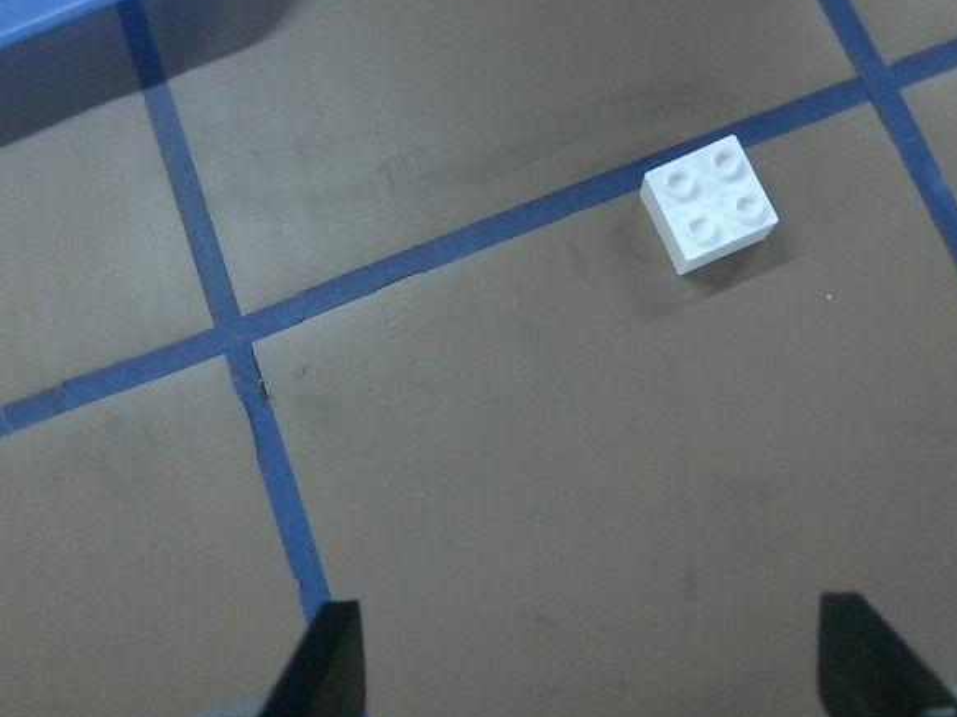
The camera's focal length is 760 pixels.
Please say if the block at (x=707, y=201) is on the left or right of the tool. right
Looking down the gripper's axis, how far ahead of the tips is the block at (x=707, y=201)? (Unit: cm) 9.1
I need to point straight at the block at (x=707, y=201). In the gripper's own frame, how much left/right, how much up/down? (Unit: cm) 4.4 right, 9.5 up
